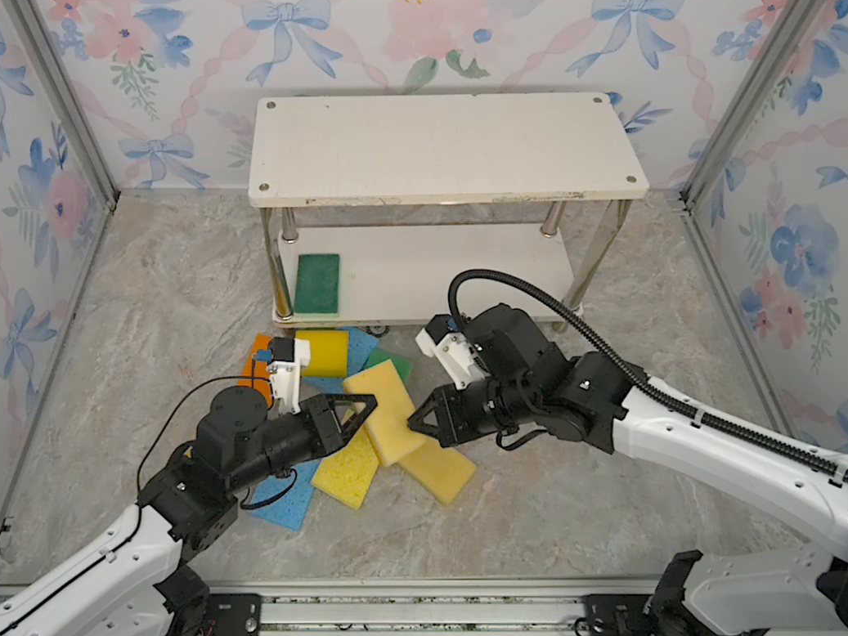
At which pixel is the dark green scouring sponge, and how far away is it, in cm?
(317, 278), 99.7 cm
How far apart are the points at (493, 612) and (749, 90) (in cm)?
93.3
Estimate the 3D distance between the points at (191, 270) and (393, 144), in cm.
50.2
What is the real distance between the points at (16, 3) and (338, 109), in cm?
52.0
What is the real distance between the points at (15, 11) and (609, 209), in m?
0.919
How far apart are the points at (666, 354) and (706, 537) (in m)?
0.284
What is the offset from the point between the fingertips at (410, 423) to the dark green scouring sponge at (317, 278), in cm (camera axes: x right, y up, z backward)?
-13.5, 17.3, -23.4
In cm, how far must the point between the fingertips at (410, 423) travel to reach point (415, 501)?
16.5
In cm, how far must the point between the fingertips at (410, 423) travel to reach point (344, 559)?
21.5
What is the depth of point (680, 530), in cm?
83.1
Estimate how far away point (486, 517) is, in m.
0.845
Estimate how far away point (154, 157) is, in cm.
120.8
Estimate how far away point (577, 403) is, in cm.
55.2
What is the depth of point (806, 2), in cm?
92.2
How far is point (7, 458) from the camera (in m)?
0.937
